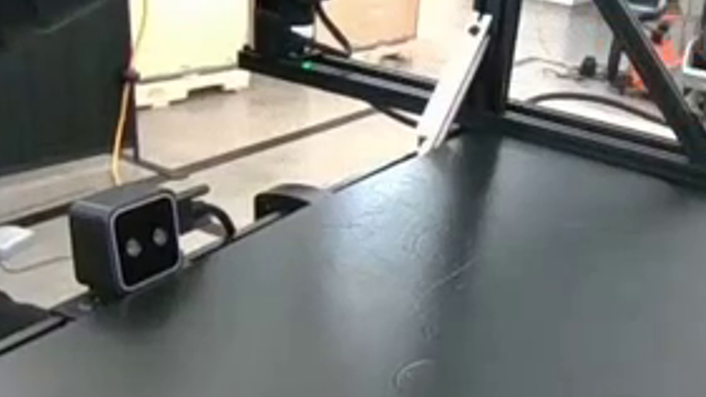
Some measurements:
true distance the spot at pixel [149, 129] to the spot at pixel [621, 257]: 276.3 centimetres
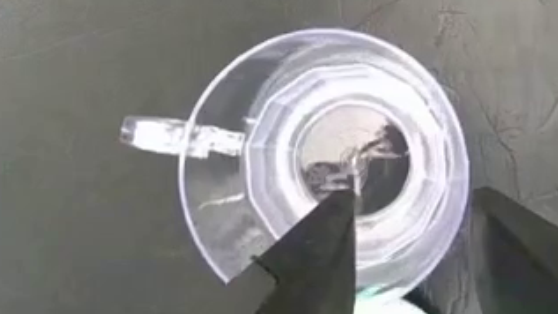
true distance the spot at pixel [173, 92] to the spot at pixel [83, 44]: 4.6 centimetres
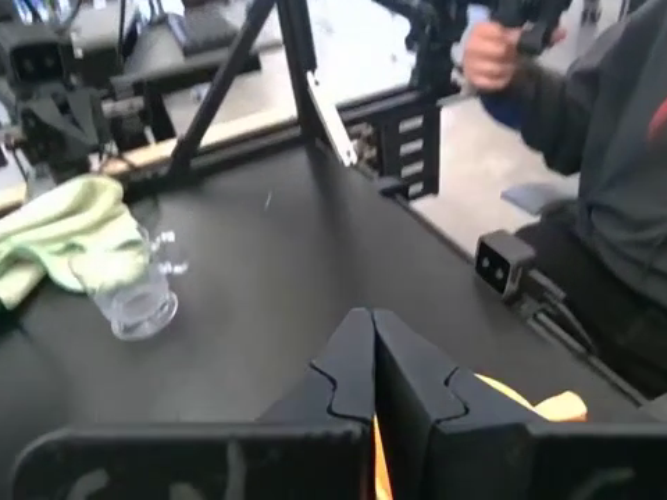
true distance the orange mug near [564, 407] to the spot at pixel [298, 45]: 58.0 centimetres
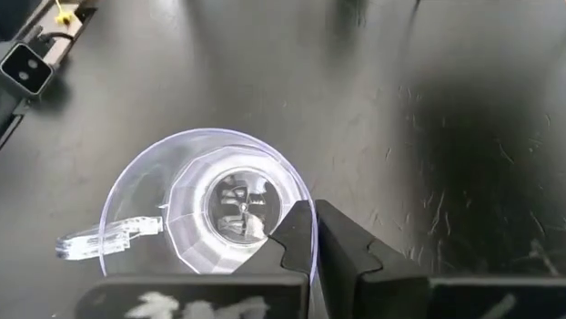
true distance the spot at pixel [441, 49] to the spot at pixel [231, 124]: 23.7 centimetres
